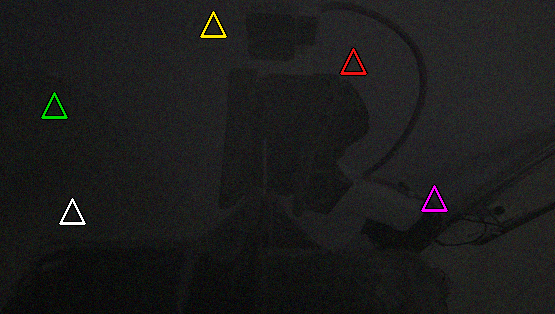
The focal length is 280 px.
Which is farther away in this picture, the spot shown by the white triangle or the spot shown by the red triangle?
the spot shown by the red triangle
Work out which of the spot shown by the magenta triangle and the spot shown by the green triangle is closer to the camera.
the spot shown by the green triangle
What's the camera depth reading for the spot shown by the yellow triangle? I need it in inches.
27.5 inches
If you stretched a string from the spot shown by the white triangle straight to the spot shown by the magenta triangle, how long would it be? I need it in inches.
34.2 inches
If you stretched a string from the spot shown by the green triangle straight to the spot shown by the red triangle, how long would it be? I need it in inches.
27.9 inches
